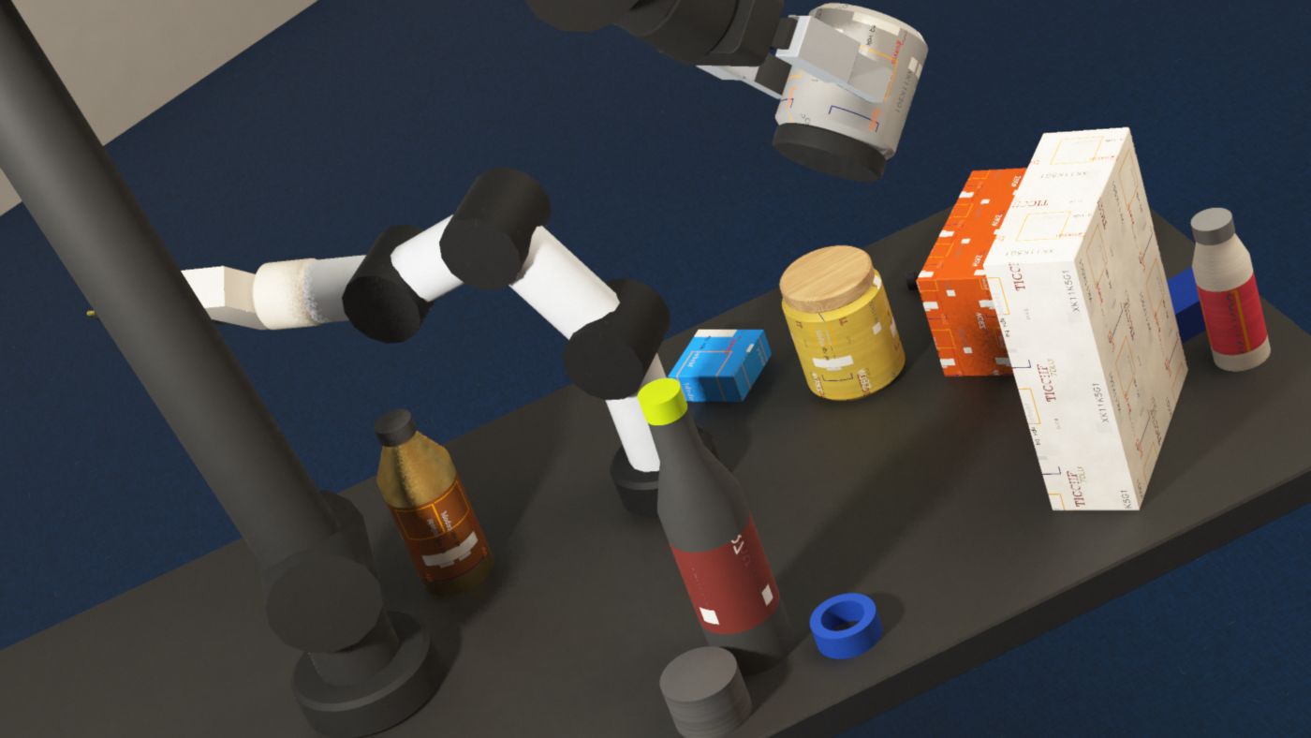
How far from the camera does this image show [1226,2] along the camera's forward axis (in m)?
3.764

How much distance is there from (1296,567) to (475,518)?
1047 mm

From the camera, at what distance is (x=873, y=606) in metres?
1.890

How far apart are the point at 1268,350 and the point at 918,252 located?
0.370m

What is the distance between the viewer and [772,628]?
74.26 inches

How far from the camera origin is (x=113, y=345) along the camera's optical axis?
3.939m

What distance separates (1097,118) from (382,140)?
3.918 ft

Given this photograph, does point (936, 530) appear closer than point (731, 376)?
Yes

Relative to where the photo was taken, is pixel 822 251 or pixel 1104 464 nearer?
pixel 1104 464

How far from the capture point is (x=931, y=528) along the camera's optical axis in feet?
6.474

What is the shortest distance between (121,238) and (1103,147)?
0.688 meters

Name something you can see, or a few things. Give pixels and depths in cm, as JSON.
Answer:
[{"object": "jar", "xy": [841, 323], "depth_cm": 209.2}, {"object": "box", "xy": [721, 364], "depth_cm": 219.0}]

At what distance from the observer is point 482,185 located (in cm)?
200.4

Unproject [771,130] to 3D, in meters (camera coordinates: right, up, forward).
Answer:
(0.166, 0.343, 3.863)

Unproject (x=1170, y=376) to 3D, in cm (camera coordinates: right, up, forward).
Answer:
(38.2, -0.5, 199.3)

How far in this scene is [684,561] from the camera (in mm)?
1853

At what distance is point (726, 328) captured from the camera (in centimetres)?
228.4

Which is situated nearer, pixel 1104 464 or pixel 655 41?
pixel 655 41
